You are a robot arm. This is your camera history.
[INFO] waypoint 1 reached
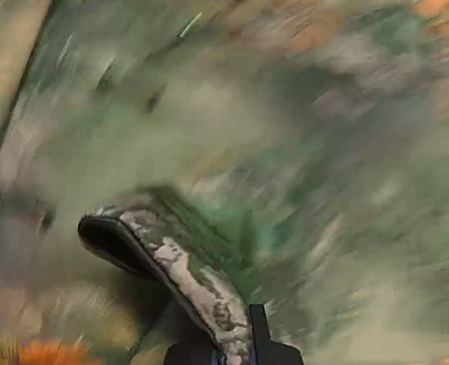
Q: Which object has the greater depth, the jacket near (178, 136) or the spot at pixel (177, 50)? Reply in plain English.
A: I'd go with the spot at pixel (177, 50).
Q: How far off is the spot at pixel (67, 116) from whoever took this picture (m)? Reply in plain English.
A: Somewhere near 0.194 m.
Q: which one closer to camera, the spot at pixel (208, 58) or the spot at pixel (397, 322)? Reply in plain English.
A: That's the spot at pixel (397, 322).
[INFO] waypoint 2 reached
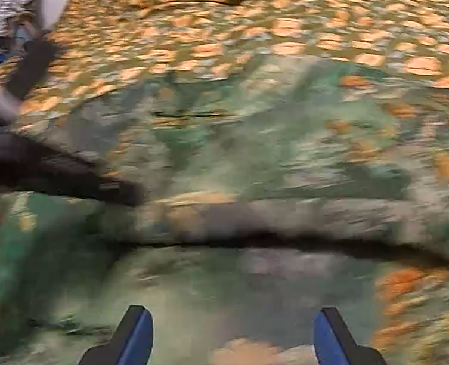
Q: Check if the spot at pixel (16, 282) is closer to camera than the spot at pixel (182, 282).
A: Nope
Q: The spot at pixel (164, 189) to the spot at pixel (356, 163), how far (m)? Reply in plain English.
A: 0.150 m or so.
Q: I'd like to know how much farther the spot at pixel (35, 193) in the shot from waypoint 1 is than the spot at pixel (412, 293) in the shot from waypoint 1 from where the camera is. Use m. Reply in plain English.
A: by 0.031 m
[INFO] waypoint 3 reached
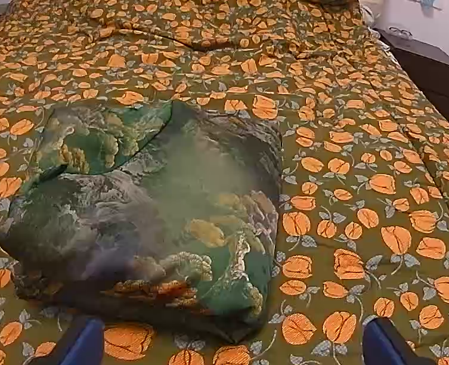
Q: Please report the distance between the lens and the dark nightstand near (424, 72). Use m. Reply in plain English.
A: 1.480 m or so.
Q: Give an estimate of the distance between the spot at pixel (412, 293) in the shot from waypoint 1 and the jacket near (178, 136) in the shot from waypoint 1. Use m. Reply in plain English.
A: Close to 0.130 m.
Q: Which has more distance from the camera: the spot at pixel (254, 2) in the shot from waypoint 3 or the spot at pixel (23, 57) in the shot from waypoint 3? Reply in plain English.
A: The spot at pixel (254, 2) in the shot from waypoint 3 sits farther back.
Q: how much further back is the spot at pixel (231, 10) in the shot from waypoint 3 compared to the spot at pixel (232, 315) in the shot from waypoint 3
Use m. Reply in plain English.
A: Something like 0.981 m.
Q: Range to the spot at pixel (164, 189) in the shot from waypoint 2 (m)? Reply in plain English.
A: Approximately 0.295 m.
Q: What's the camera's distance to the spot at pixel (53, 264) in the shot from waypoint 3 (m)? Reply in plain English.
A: The camera is 0.284 m from the spot at pixel (53, 264) in the shot from waypoint 3.
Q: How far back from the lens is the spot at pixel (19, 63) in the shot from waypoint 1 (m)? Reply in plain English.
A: 0.200 m, roughly.
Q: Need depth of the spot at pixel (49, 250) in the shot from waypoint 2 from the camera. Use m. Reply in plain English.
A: Roughly 0.285 m from the viewpoint.
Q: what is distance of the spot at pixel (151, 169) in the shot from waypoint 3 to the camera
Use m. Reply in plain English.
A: 0.366 m or so.
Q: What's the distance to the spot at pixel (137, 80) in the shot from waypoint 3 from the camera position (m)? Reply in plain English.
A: Looks like 0.826 m.
